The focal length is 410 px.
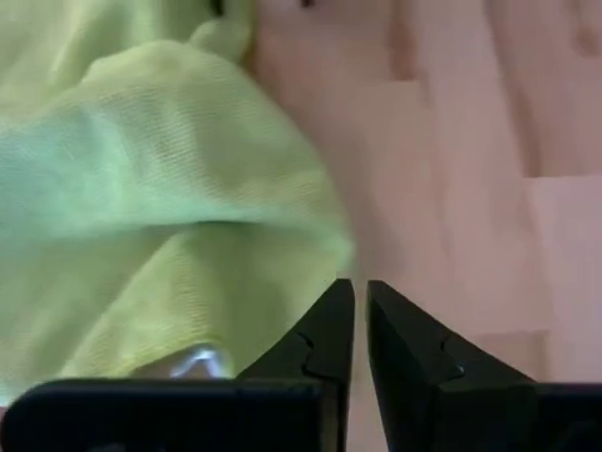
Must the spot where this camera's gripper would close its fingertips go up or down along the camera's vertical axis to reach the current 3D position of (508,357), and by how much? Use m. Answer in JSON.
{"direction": "down", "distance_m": 0.032}

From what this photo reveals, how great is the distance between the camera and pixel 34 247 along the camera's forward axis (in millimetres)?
171

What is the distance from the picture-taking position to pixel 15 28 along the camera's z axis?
0.669ft

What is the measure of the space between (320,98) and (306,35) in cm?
3.6

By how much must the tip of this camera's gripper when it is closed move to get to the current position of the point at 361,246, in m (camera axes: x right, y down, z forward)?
(0.008, -0.011, 0.061)

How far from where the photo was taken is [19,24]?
205 mm

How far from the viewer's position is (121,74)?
15.2 cm

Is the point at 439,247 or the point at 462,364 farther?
the point at 439,247

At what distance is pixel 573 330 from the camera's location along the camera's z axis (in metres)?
0.157

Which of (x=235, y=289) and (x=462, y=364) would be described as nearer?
(x=462, y=364)

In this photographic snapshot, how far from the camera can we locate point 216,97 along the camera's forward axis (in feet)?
0.511

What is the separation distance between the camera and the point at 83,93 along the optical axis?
0.475 ft

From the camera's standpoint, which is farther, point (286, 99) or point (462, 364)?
point (286, 99)

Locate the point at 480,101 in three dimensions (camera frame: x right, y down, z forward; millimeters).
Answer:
(86, -60, 188)

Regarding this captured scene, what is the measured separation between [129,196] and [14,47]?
0.111 m

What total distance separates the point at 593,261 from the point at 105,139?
0.656 ft

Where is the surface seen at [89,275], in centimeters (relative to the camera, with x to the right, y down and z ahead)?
(-8.5, 2.0, 16.9)

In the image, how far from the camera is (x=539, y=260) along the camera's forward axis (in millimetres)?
165

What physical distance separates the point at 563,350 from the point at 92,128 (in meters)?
0.197

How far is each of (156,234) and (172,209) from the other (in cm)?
2.1

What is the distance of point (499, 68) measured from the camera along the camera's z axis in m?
0.193

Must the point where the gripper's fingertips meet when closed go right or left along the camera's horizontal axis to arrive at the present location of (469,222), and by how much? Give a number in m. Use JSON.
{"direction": "right", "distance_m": 0.055}

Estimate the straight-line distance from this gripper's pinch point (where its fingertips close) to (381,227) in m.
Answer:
0.068

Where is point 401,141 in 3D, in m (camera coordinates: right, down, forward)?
(0.046, -0.039, 0.183)

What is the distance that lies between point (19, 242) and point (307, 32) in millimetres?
158
